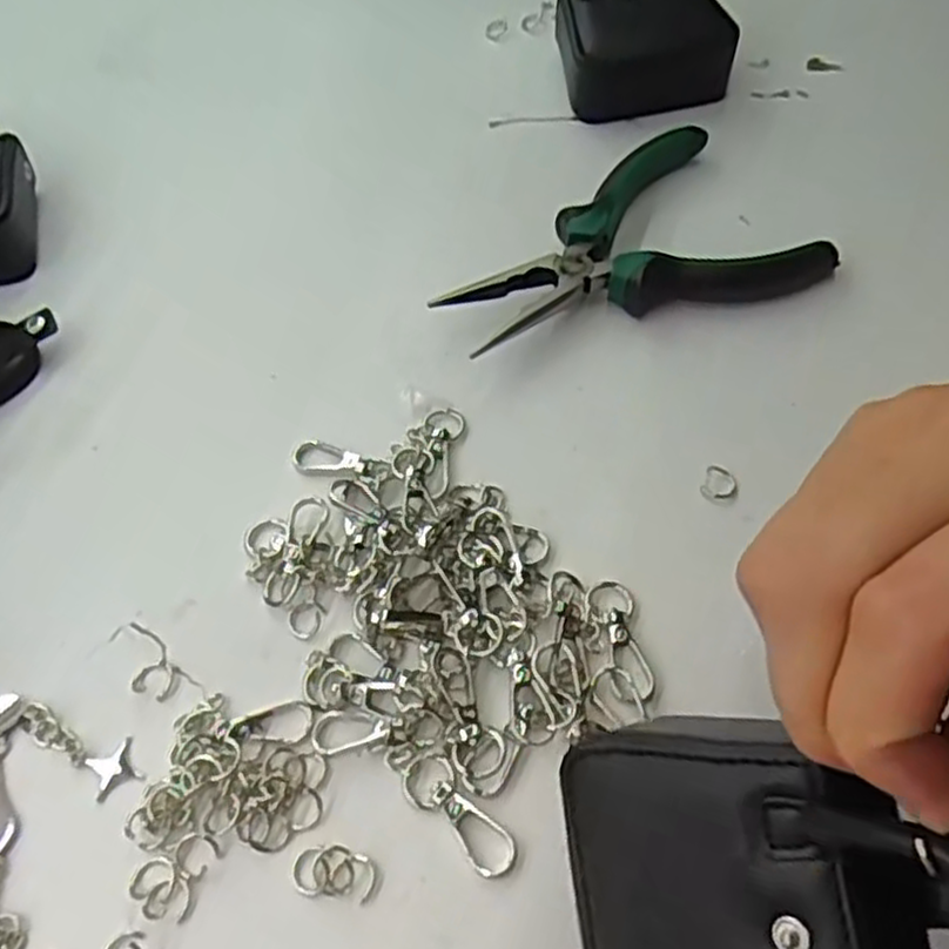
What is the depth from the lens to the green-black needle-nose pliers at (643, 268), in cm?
35.4
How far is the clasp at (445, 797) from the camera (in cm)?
24.7
